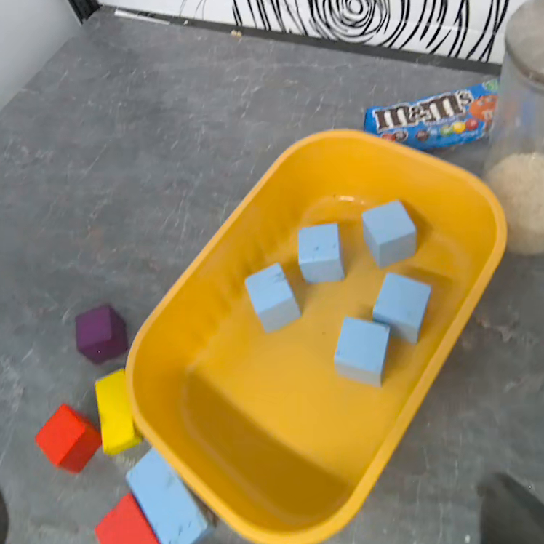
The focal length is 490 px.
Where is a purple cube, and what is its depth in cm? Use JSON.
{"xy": [102, 340], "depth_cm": 36.9}
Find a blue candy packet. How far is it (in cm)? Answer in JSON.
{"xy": [446, 119], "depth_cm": 41.8}
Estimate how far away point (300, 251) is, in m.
0.36
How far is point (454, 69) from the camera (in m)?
0.48
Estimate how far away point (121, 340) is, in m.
0.39
